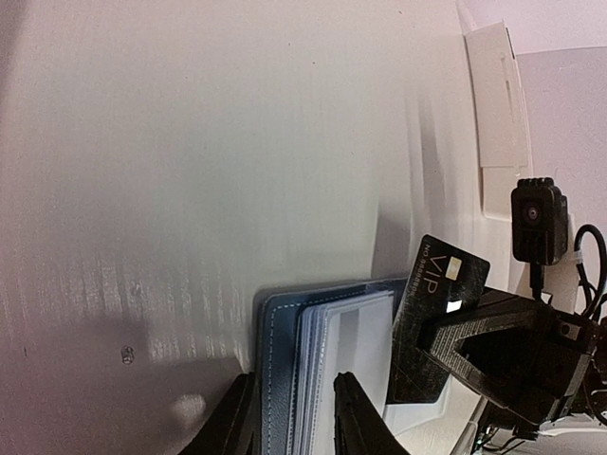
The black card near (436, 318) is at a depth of 0.148 m.
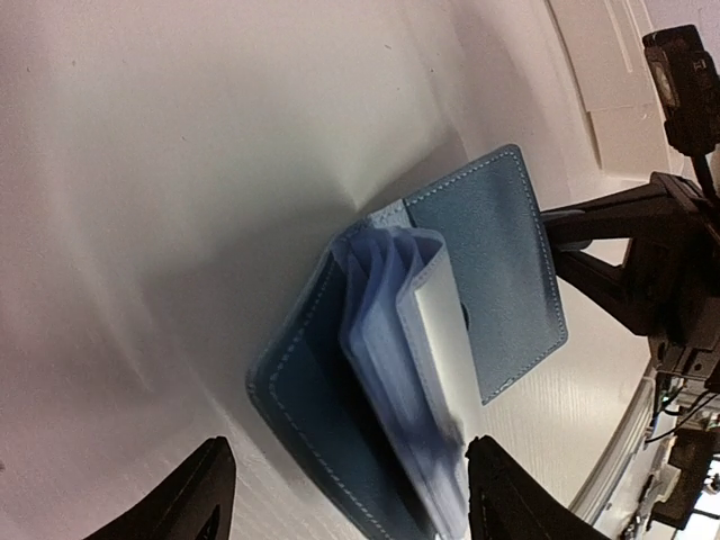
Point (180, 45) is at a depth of 0.097 m.
